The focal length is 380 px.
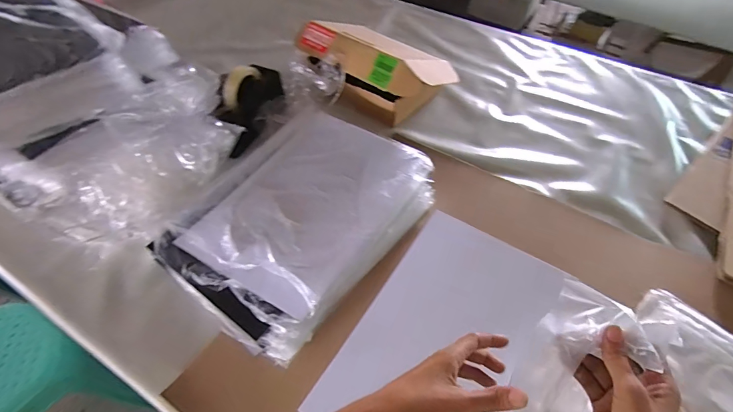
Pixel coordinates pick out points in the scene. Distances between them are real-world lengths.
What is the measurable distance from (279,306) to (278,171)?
268mm

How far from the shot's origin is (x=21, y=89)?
1.782 ft

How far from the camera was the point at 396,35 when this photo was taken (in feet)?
3.65

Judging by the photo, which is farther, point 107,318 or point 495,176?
point 495,176

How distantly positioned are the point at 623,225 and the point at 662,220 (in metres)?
0.08

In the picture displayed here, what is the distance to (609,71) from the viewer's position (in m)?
0.99

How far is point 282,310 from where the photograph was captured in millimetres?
534

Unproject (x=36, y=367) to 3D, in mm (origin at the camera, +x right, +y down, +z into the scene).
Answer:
(-692, 340, 819)

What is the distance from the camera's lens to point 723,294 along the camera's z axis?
58.4 centimetres

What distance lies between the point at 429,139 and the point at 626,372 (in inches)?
24.01

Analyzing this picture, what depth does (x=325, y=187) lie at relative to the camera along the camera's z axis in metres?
0.68

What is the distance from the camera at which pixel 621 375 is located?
30.7 cm

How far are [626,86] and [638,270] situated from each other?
56.8 centimetres

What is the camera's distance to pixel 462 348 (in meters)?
0.36

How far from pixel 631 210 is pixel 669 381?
1.615ft

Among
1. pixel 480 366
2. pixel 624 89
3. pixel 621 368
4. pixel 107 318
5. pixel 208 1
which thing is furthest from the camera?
pixel 208 1

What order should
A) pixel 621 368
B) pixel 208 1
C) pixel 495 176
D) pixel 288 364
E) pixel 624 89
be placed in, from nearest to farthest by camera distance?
pixel 621 368 → pixel 288 364 → pixel 495 176 → pixel 624 89 → pixel 208 1

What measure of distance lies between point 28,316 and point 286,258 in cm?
73.2

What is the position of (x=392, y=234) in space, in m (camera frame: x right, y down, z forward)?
(0.043, 0.046, 0.617)

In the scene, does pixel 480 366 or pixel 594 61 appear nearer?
pixel 480 366

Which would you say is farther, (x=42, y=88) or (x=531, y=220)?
(x=531, y=220)

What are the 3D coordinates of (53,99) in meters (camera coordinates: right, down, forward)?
(-0.473, -0.162, 0.589)

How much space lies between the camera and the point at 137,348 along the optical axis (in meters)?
0.59
